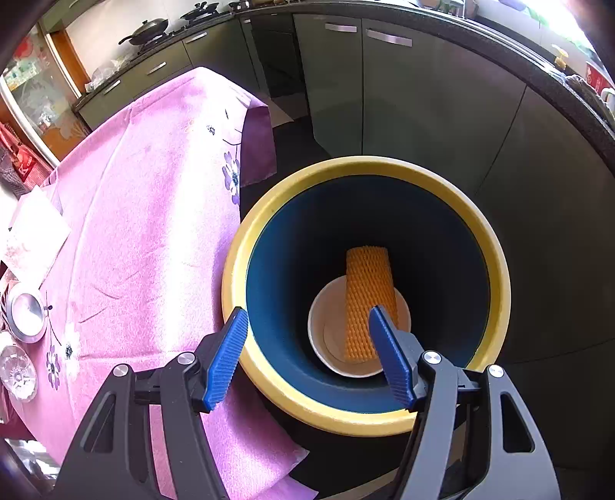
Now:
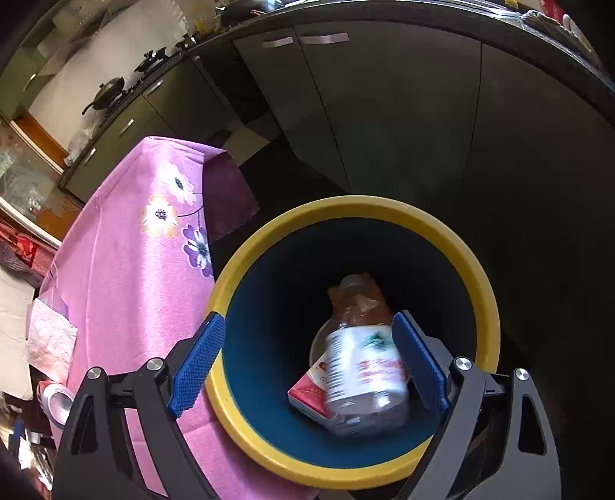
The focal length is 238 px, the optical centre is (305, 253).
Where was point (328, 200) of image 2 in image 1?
[380, 160]
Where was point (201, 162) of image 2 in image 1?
[246, 105]
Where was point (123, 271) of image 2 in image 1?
[153, 170]
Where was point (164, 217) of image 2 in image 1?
[213, 133]
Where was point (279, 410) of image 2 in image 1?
[283, 353]
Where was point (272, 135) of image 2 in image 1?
[297, 114]
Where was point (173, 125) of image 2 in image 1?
hidden
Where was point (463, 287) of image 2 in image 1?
[481, 260]
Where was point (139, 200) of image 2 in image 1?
[185, 115]
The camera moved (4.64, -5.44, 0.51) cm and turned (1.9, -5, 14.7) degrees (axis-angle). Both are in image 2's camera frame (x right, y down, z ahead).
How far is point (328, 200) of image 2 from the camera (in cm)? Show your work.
In image 1: (380, 160)
Lens distortion: too large to triangulate
Depth ≈ 19.9 cm
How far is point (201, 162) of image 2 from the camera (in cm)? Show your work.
In image 1: (246, 105)
Lens distortion: too large to triangulate
Depth ≈ 35.1 cm
